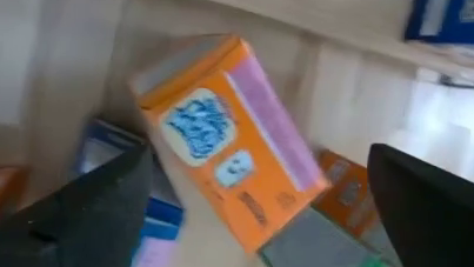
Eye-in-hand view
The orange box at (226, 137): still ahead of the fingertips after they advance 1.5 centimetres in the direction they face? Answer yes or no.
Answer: yes
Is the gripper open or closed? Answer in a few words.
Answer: It is open
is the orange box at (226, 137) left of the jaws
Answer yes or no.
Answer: yes
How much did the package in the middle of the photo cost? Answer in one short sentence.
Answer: The photo can't show what the package cost.
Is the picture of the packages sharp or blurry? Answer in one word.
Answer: Blurry
